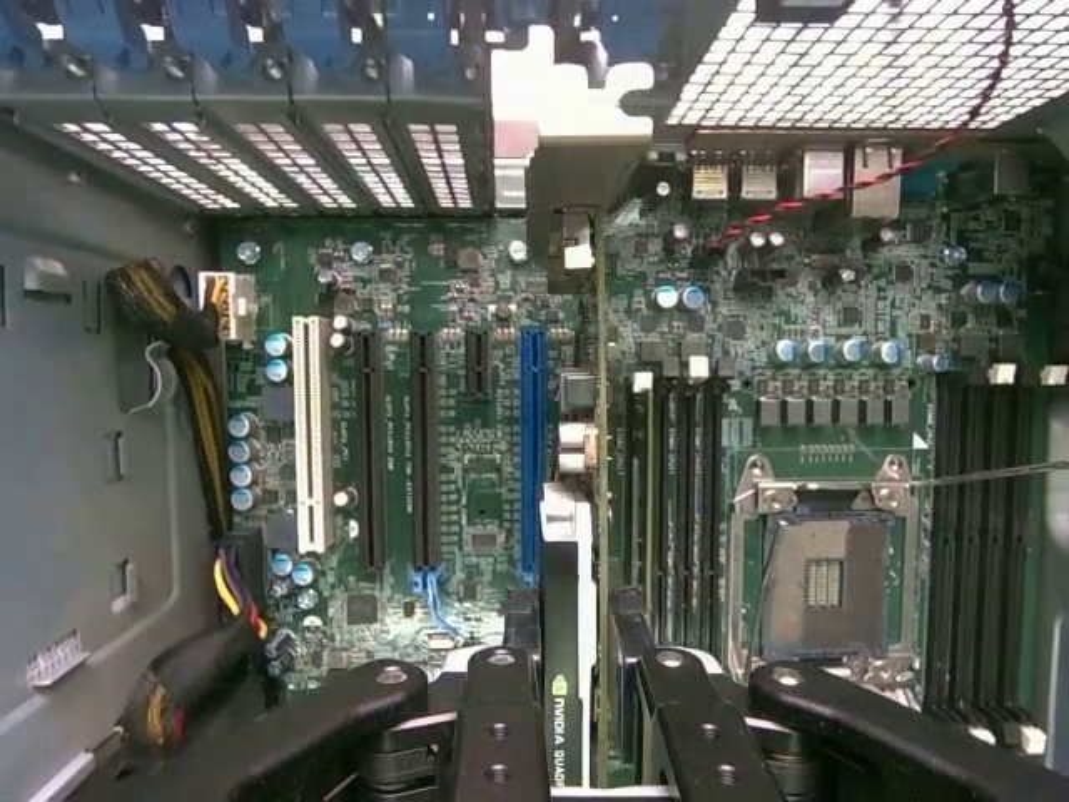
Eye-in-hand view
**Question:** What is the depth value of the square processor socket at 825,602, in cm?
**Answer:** Depth: 26.2 cm.

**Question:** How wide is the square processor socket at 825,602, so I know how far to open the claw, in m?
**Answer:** Maybe 0.048 m.

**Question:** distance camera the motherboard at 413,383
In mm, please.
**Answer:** 242 mm.

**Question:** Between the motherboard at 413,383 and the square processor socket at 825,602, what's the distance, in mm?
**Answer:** That's roughly 184 mm.

